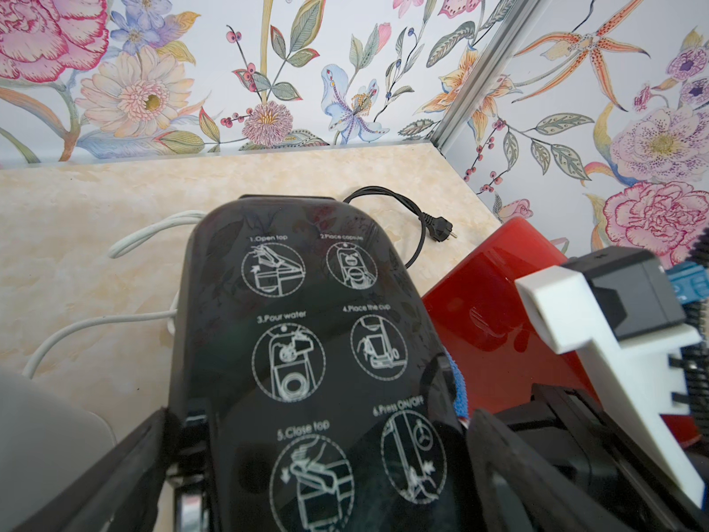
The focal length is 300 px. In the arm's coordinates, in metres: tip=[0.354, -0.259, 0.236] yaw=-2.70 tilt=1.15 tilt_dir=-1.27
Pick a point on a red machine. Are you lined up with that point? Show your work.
Red machine: at (485, 317)
Going straight down, the gripper lands at: (246, 478)
Error right in the picture ≈ 0.180 m
Error up in the picture ≈ 0.106 m
Picture right, in the arm's axes = (cos(yaw), sin(yaw)) = (cos(-2.70), sin(-2.70)) = (-0.904, -0.427)
Picture up, in the arm's axes = (-sin(yaw), cos(yaw)) = (0.427, -0.904)
Move = error right × picture right + error up × picture up = 0.180 × (-0.904, -0.427) + 0.106 × (0.427, -0.904) = (-0.117, -0.173) m
New position = tip + move = (0.354, -0.259) + (-0.117, -0.173) = (0.237, -0.432) m
Length of the move = √((-0.117)² + (-0.173)²) = 0.209 m
Lined up (within 0.02 m)? 0.209 ≥ 0.02, so no
